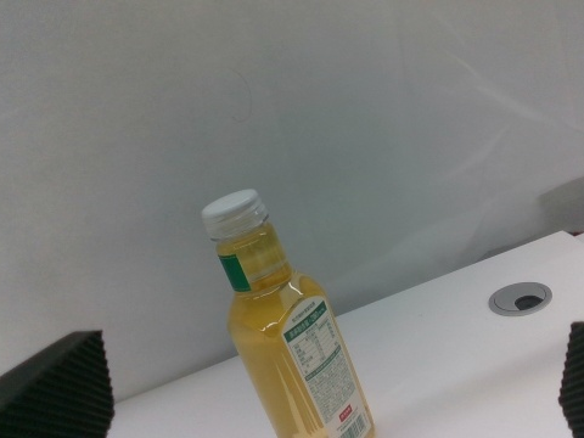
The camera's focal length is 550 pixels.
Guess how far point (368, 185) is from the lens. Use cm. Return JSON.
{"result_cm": 59.3}

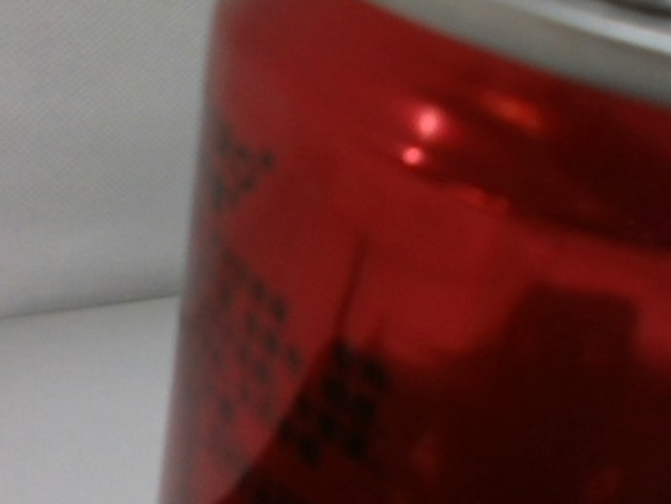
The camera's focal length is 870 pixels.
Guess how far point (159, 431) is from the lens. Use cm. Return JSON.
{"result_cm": 17.4}

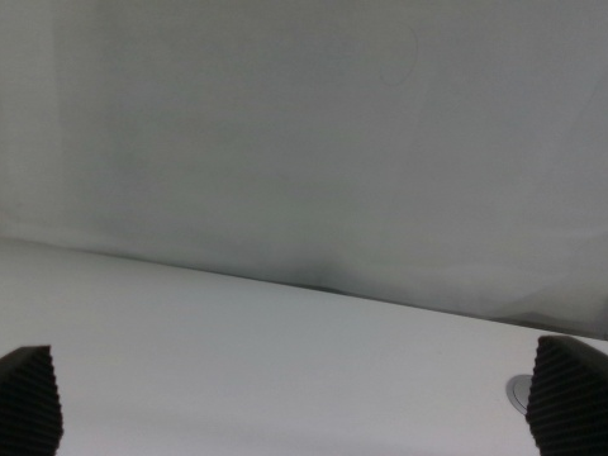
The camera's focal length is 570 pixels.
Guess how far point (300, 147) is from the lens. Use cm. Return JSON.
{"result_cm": 55.4}

